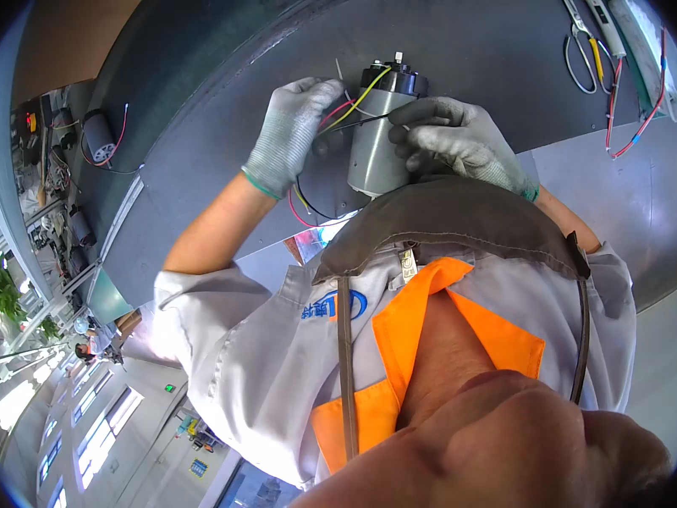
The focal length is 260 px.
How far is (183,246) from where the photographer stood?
0.248m

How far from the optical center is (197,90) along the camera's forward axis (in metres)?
0.366

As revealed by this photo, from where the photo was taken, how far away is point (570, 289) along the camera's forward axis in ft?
0.432

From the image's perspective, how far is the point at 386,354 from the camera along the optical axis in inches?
5.77

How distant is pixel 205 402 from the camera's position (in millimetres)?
164

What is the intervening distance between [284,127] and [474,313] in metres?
0.216

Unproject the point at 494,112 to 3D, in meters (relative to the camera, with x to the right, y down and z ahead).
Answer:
(0.213, -0.193, 0.270)

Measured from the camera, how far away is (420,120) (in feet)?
0.755

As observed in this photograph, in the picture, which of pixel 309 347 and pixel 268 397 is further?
pixel 309 347

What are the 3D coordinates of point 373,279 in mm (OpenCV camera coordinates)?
(25, 18, 183)

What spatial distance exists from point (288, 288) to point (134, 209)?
737 millimetres

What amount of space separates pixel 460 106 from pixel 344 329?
0.739 ft

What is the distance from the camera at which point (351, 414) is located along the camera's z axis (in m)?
0.142

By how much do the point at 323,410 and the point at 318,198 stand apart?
12.91 inches

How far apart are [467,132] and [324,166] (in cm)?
23.7

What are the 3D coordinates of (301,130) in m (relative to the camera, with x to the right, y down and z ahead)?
(-0.034, -0.112, 0.217)

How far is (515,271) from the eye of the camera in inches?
6.30

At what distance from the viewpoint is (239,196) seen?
0.235m

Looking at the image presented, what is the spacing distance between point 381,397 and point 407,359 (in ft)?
0.094
